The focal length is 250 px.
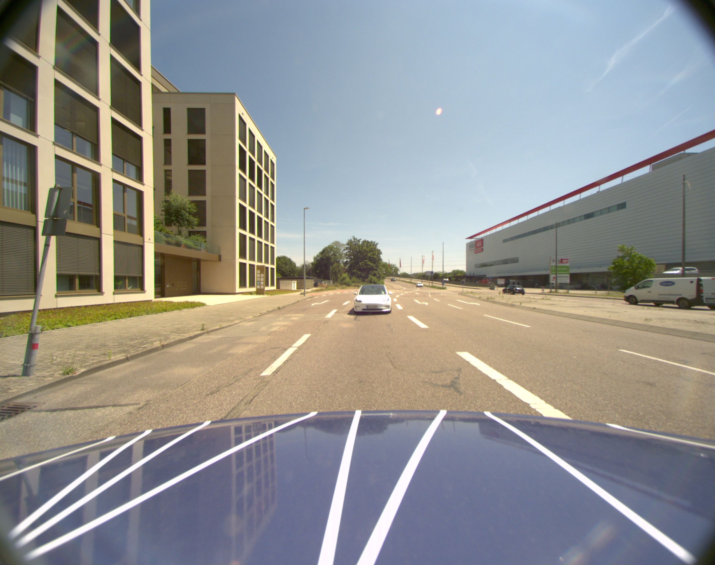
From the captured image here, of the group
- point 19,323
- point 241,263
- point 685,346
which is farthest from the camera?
point 241,263

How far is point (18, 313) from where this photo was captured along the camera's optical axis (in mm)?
10317

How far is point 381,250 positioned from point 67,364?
2708 inches

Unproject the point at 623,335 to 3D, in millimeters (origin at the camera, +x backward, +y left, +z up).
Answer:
(-7390, -7783, -1458)

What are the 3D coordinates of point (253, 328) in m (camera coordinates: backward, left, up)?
(-10.00, 4.22, -1.72)

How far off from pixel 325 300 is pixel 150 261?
12954 mm

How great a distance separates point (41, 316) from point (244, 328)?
8.33 m

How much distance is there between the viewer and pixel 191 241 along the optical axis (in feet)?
86.4

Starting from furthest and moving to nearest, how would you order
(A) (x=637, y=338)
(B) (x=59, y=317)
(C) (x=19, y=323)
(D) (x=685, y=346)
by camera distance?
(B) (x=59, y=317), (C) (x=19, y=323), (A) (x=637, y=338), (D) (x=685, y=346)

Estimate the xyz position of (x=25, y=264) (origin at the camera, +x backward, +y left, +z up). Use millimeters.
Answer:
(-10647, 14149, 855)

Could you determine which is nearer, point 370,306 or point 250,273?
point 370,306

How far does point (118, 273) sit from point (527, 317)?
2218cm

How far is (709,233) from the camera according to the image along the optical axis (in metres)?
47.9

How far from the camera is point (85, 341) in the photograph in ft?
24.2

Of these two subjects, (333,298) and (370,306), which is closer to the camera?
(370,306)

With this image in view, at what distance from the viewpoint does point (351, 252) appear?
74637 mm

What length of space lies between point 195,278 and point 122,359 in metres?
26.8

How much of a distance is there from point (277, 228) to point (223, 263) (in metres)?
15.9

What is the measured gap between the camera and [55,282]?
11559 millimetres

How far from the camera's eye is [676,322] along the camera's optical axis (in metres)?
8.60

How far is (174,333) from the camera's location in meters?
8.65

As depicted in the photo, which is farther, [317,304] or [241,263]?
[241,263]

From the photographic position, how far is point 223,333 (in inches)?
358
